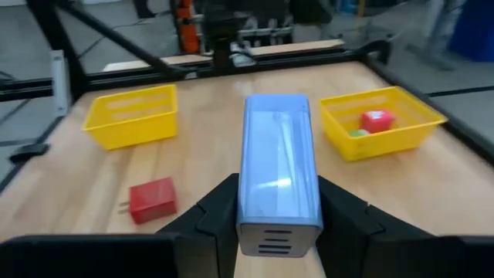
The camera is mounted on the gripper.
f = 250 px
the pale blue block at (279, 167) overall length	6 cm
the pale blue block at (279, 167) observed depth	8 cm
